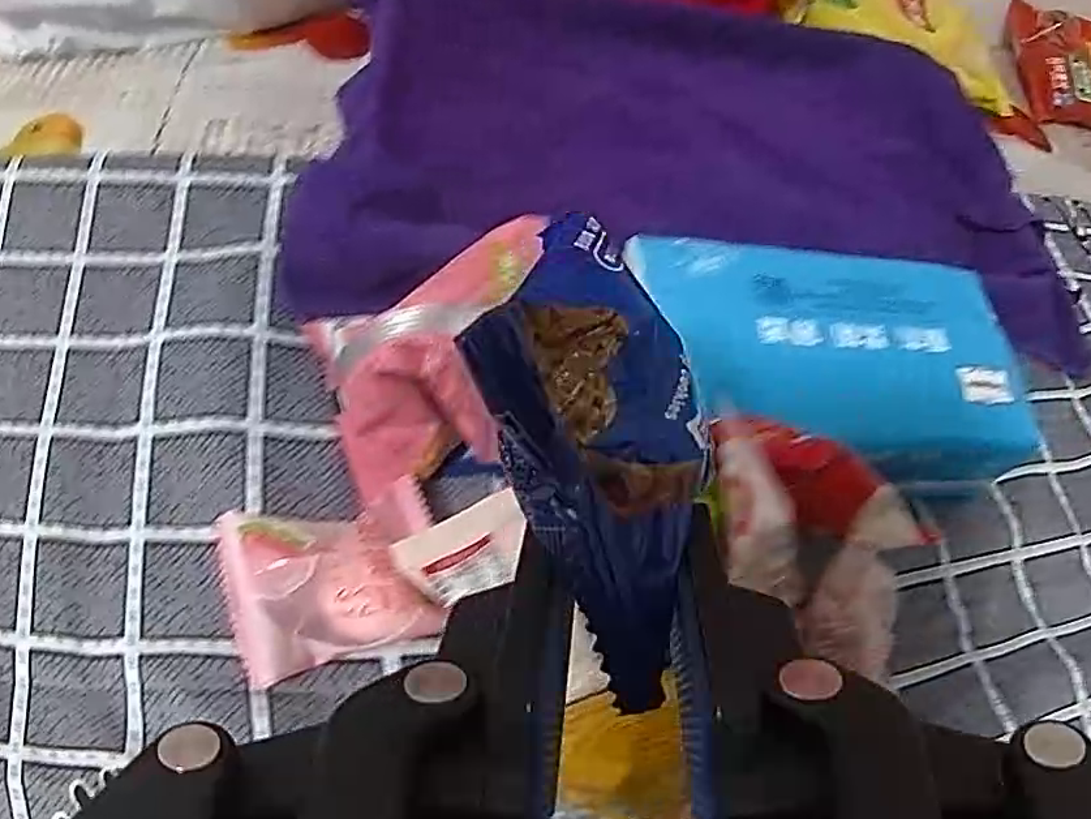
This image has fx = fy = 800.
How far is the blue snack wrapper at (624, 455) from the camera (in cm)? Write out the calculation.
Real size ~ 2.6 cm
Endpoints: (518, 494), (704, 427)
Size in the image = sqrt((704 - 518)**2 + (494 - 427)**2) = 198 px
Distance from the camera = focal length * real size / size in the image = 800 * 2.6 / 198 = 10.5 cm
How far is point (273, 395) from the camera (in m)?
0.271
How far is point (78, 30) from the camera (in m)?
0.350
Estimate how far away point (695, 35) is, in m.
0.454
